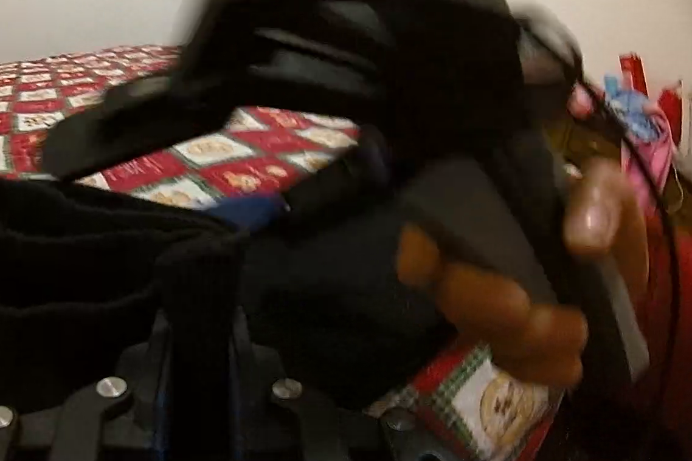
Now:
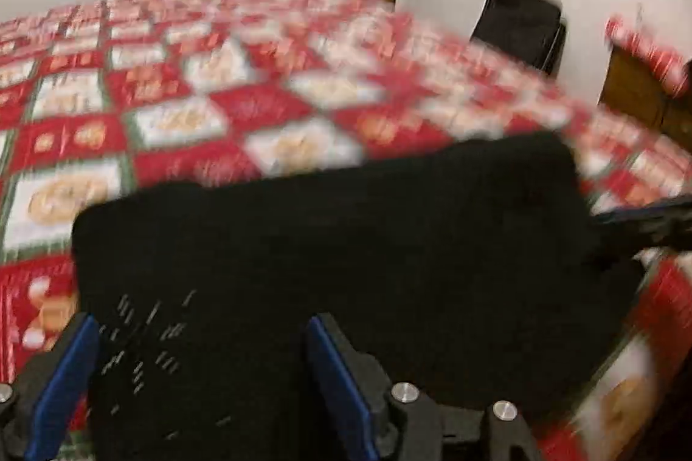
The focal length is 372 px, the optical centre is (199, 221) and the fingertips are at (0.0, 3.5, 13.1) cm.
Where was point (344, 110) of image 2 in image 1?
[215, 166]
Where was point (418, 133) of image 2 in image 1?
[281, 180]
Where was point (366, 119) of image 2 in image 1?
[235, 172]
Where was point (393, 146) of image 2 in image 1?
[252, 193]
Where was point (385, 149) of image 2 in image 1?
[243, 197]
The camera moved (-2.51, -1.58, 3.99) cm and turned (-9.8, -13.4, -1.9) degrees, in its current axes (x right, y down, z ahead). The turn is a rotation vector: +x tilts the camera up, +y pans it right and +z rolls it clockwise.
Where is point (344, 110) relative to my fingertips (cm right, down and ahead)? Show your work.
In image 1: (215, 166)
Lens distortion: too large to triangulate
Depth ~ 30.8 cm
Right of the camera ~ 13.1 cm
Down from the camera ~ -10.0 cm
Offset = (right, down, depth) - fingertips = (13.1, -10.0, 30.8) - (0.0, 3.5, 13.1) = (13.1, -13.5, 17.7) cm
Is that point where the fingertips would close? no
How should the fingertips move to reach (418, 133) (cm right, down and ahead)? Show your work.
In image 1: (281, 180)
Lens distortion: too large to triangulate
Depth ~ 26.7 cm
Right of the camera ~ 18.4 cm
Down from the camera ~ -7.4 cm
Offset = (right, down, depth) - fingertips = (18.4, -7.4, 26.7) - (0.0, 3.5, 13.1) = (18.4, -10.9, 13.6) cm
Is that point where the fingertips would close? no
